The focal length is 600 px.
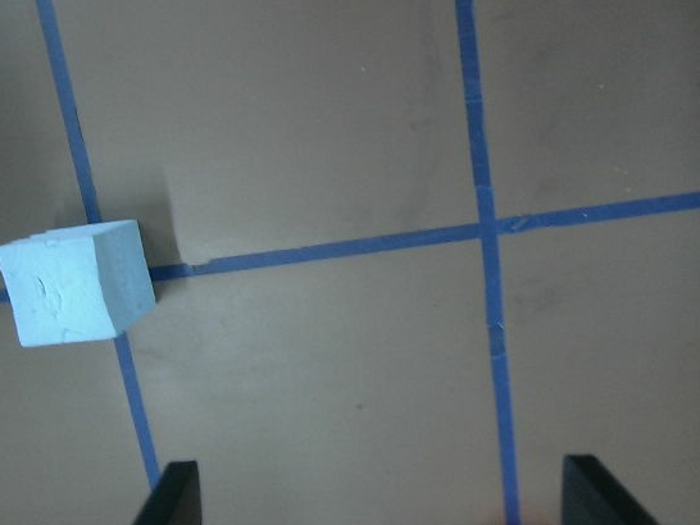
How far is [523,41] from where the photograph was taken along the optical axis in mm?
336

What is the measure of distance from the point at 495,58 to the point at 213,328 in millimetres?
239

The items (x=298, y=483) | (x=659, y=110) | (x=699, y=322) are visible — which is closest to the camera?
(x=659, y=110)

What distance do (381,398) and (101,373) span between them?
0.190 metres

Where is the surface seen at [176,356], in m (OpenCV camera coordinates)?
(-0.116, 0.063, 0.395)

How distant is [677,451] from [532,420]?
9.5 cm

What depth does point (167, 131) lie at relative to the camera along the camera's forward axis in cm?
36.0

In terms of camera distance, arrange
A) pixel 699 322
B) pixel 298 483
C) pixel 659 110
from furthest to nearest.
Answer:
pixel 298 483 > pixel 699 322 > pixel 659 110

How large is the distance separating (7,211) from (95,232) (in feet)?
0.307

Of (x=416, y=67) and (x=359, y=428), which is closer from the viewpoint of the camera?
(x=416, y=67)

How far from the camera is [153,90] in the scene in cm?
35.4

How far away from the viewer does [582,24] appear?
332mm

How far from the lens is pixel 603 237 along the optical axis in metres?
0.360

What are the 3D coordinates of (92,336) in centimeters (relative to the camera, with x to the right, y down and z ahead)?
(-14.4, 4.1, 33.1)

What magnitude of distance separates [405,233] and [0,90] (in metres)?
0.264

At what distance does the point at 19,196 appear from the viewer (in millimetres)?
375

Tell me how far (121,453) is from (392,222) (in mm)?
251

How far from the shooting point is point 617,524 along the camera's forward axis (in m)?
0.117

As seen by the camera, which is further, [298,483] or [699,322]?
[298,483]

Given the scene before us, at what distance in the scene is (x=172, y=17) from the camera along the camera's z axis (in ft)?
1.127

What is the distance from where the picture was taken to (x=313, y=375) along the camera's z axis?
39.3cm

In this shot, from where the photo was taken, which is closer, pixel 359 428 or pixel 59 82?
pixel 59 82

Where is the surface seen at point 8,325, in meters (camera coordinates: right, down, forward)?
(-0.231, 0.043, 0.397)
